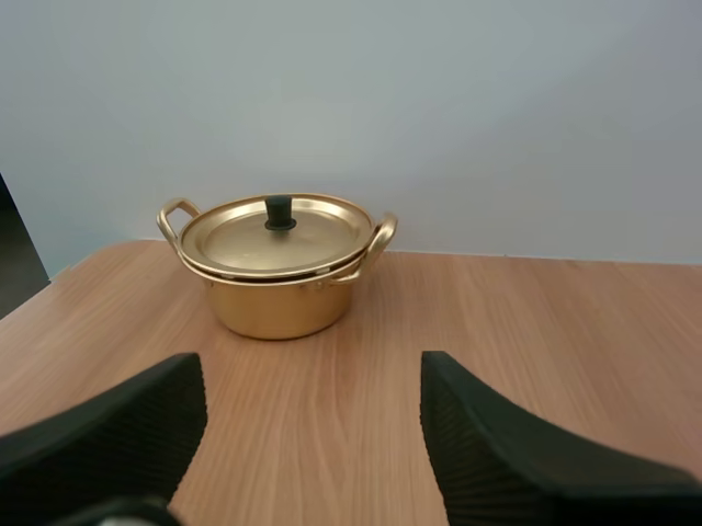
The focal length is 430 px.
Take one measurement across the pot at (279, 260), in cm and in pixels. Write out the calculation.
Real span ≈ 12.2 cm
Opposite edges: (275, 195), (281, 339)
Span in the image = sqrt((281 - 275)^2 + (339 - 195)^2) = 144 px
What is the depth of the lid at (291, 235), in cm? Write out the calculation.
Real span ≈ 15.9 cm
Opposite edges: (180, 243), (371, 230)
Span in the image = sqrt((371 - 180)^2 + (243 - 230)^2) = 191 px
Distance = focal length * real span / span in the image = 430 * 15.9 / 191 = 35.8 cm
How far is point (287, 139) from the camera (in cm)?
44.8
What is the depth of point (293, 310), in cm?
33.9
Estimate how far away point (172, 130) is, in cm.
45.4
